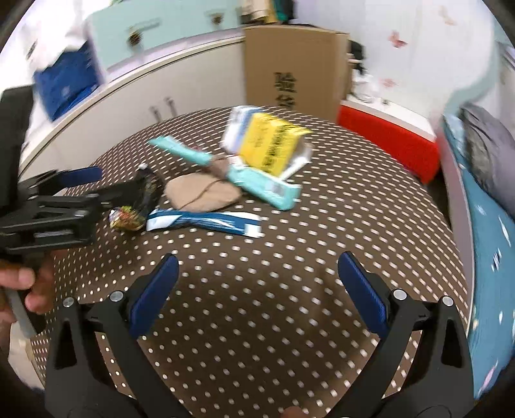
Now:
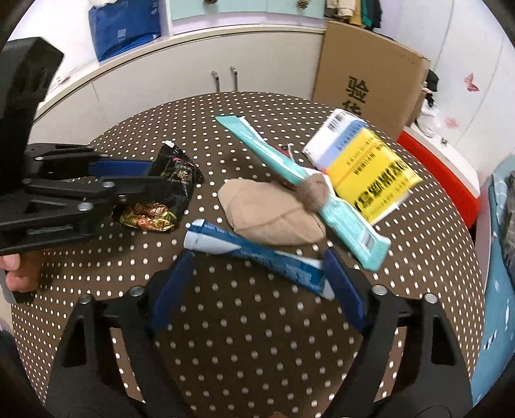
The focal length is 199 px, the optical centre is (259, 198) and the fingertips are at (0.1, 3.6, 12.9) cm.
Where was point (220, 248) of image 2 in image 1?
[168, 221]
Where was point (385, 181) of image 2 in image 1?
[280, 143]
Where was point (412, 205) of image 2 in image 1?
[324, 157]
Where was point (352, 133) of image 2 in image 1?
[247, 120]
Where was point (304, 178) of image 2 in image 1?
[209, 159]
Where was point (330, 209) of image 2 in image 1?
[235, 174]
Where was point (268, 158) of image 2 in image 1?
[183, 155]
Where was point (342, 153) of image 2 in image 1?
[244, 136]
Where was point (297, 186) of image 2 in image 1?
[208, 166]
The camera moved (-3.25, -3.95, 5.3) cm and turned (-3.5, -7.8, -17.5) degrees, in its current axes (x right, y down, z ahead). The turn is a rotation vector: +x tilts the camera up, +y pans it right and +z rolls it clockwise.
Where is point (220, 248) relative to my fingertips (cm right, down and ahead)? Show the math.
In image 1: (168, 221)
Lens distortion: small
Without the rotation = (168, 221) rotated by (3.5, 7.8, 17.5) degrees = (198, 185)
Shift in y = 185 − 248 = -63 px
Pixels from centre = 185 − 198 = -13 px
Depth = (focal length × move down − pixels from centre × move ahead) / shift = (199 × (-3.95) − (-13) × 5.3) / (-63) = (-786.05 − (-68.9)) / (-63) = -717.15 / (-63) = 11.4 cm
Right of the camera ≈ -2.3 cm
Down from the camera ≈ 3.0 cm
Offset = (right, down, depth) − fingertips = (-2.3, 3.0, 11.4) − (0.1, 3.6, 12.9) = (-2.4, -0.6, -1.5) cm
Would closing now pinch that exact spot? maybe
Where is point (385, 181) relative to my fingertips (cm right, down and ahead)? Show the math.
In image 1: (280, 143)
Lens distortion: too large to triangulate
Depth ≈ 12.2 cm
Right of the camera ≈ 9.1 cm
Down from the camera ≈ -1.2 cm
Offset = (right, down, depth) − fingertips = (9.1, -1.2, 12.2) − (0.1, 3.6, 12.9) = (9.0, -4.8, -0.7) cm
Would closing now pinch that exact spot? no
